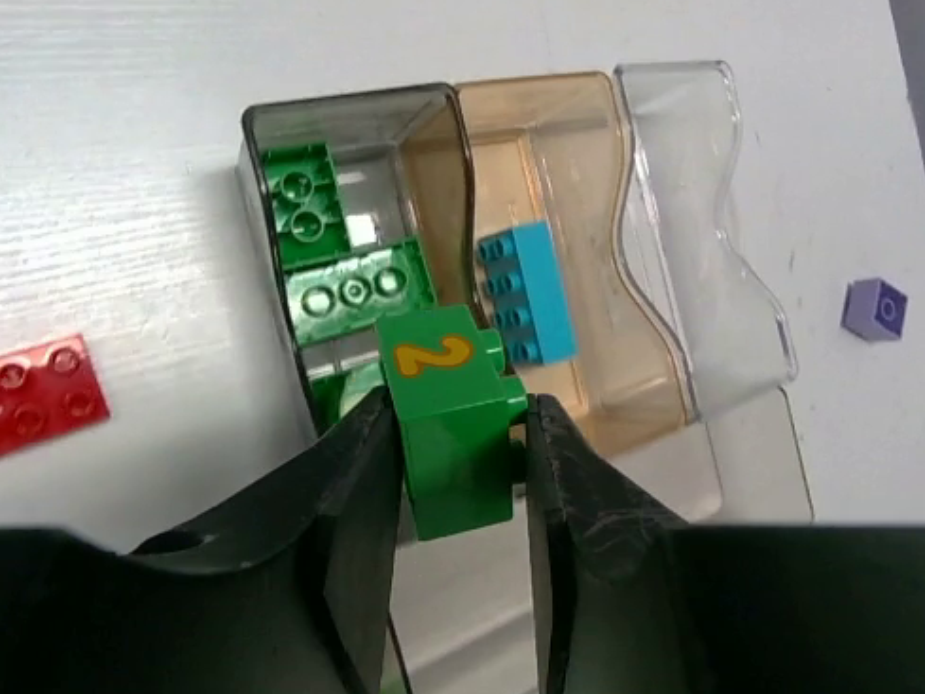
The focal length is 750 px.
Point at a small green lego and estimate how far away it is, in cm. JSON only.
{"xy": [458, 411], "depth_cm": 13.1}
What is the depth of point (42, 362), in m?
0.252
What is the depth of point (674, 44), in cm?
43.1
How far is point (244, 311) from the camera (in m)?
0.305
